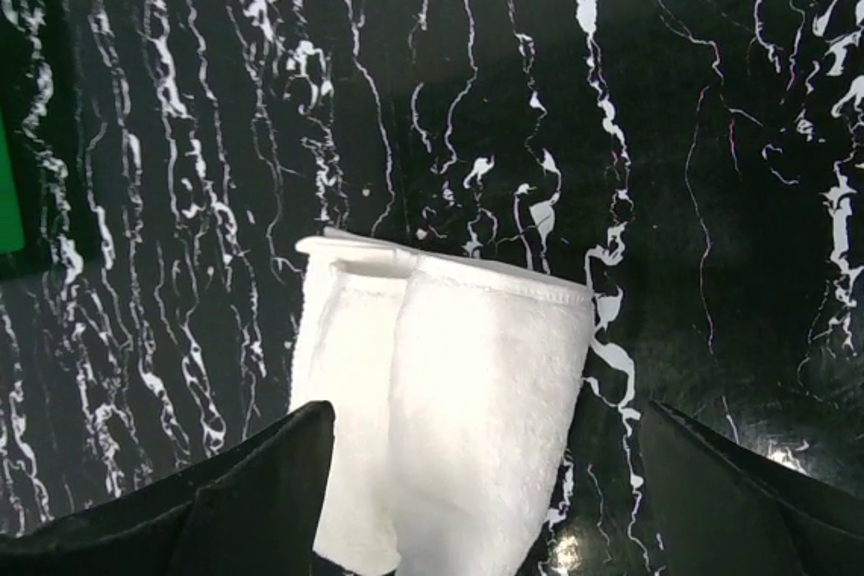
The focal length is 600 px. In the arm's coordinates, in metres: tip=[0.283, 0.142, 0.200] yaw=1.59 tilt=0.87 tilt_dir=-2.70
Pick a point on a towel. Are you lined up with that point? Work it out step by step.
Towel: pixel (479, 344)
Going straight down, the gripper lands at: (643, 343)
Gap right in the picture: about -0.060 m
Gap up in the picture: about 0.004 m
Picture right, in the arm's axes = (cos(yaw), sin(yaw)) = (cos(1.59), sin(1.59)) = (-0.019, 1.000)
Picture up, in the arm's axes = (-sin(yaw), cos(yaw)) = (-1.000, -0.019)
Move = gap right * picture right + gap up * picture up = -0.060 * (-0.019, 1.000) + 0.004 * (-1.000, -0.019) = (-0.003, -0.060) m
Goal = tip + move = (0.283, 0.142) + (-0.003, -0.060) = (0.280, 0.082) m
Distance to move = sqrt((-0.003)^2 + (-0.060)^2) = 0.060 m
Lined up (within 0.02 m)? 0.060 >= 0.02, so no
